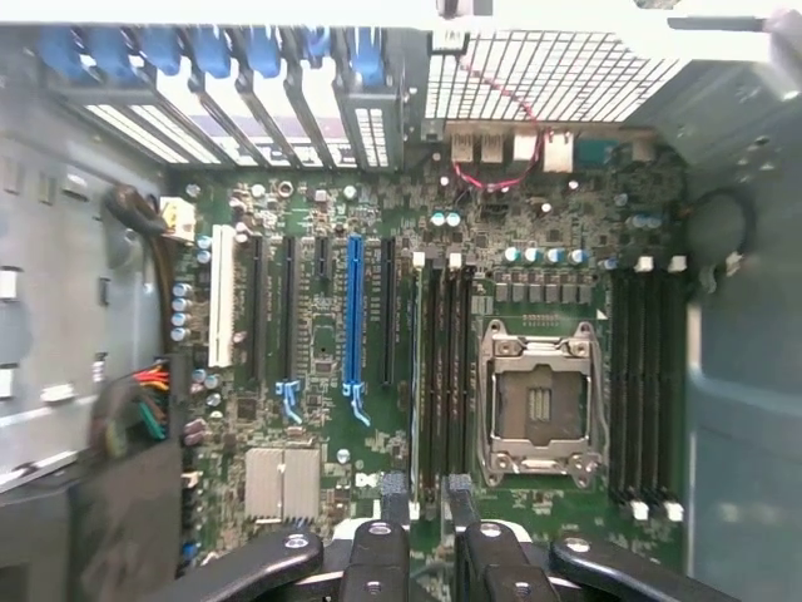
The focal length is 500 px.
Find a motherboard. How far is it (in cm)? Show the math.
Location: (407, 322)
Edge pixels: (193, 356), (632, 359)
Apparent size = √((632 - 193)² + (359 - 356)²) = 439 px
Real size ≈ 27.5 cm
Depth = focal length · real size / apparent size = 500 · 27.5 / 439 = 31.3 cm
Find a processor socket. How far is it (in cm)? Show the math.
Location: (541, 425)
Edge pixels: (541, 472), (543, 336)
Apparent size = √((543 - 541)² + (472 - 336)²) = 136 px
Real size ≈ 8.4 cm
Depth = focal length · real size / apparent size = 500 · 8.4 / 136 = 30.9 cm
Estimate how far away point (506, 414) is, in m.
0.31
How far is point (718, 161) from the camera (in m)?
0.25
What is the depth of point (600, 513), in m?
0.31
